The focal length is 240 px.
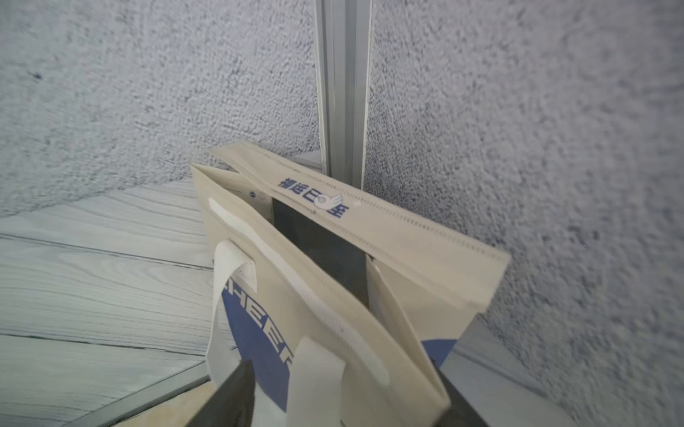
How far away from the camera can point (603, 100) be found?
9.0 centimetres

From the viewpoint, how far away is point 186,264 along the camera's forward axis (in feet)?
0.730

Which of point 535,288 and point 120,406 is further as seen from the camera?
point 120,406

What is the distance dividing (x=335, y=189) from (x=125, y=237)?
0.181 m

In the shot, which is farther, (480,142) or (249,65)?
(249,65)

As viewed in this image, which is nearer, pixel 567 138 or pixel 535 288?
pixel 567 138

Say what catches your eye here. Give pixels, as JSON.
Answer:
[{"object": "takeout bag", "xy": [333, 302]}]

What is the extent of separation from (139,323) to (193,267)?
0.079 meters

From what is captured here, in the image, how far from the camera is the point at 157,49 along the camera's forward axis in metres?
0.155

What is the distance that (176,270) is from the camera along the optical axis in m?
0.221

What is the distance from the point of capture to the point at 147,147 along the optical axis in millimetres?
182

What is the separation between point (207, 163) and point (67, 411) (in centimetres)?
30.1

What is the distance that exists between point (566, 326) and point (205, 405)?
168mm

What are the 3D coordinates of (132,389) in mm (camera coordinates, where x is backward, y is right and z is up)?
(-279, -240, -177)

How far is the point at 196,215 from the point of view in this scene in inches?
8.41

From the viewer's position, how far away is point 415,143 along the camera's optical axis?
18.3cm

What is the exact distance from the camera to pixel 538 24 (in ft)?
0.333

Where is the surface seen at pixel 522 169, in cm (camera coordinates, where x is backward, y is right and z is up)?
(-12.2, 9.4, 2.7)
